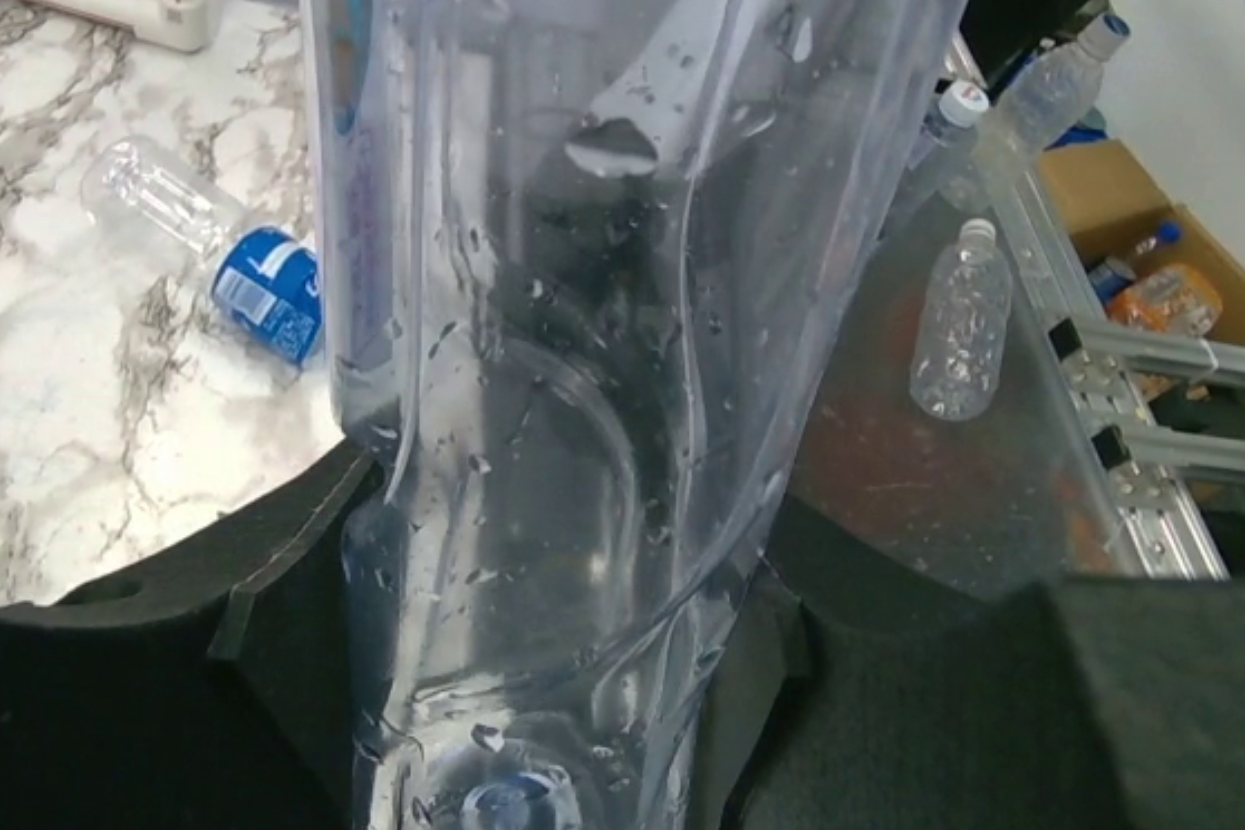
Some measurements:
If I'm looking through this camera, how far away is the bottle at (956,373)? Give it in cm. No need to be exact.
It's roughly 66 centimeters from the lens.
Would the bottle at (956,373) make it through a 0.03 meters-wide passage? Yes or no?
no
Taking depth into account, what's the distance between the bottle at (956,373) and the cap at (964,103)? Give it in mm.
Somewhere around 200 millimeters.
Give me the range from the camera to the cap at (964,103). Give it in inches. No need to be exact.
25 inches.
